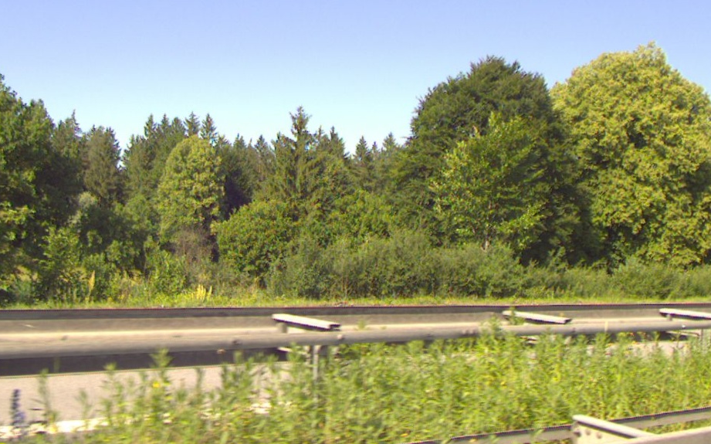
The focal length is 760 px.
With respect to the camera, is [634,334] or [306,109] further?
[306,109]

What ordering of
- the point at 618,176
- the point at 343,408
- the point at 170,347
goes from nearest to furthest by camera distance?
the point at 343,408 < the point at 170,347 < the point at 618,176

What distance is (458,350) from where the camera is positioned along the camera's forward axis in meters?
5.06

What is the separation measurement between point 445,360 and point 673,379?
4.96 ft

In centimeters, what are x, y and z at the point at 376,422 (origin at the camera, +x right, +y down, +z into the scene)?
(9, 89, 356)

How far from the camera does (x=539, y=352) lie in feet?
15.6

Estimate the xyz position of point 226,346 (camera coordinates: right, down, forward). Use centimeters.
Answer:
(-71, 66, 409)

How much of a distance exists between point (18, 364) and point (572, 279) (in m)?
28.2

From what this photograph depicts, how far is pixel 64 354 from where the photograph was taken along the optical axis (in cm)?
349

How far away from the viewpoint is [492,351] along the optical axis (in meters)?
4.68

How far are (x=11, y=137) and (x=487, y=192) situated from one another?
24091 mm

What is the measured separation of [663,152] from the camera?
7329 centimetres

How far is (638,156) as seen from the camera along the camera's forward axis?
73.1 meters

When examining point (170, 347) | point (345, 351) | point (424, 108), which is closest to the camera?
point (170, 347)

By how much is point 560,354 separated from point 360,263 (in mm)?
18716

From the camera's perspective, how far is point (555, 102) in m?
70.6

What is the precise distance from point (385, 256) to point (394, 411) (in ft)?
64.9

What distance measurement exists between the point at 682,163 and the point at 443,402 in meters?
74.1

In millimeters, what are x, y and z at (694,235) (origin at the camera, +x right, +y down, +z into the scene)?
(30044, 1407, 76099)

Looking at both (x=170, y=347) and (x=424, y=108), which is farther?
(x=424, y=108)

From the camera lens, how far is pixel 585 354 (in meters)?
5.12

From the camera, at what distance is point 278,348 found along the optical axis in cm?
369

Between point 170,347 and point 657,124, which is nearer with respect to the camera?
point 170,347
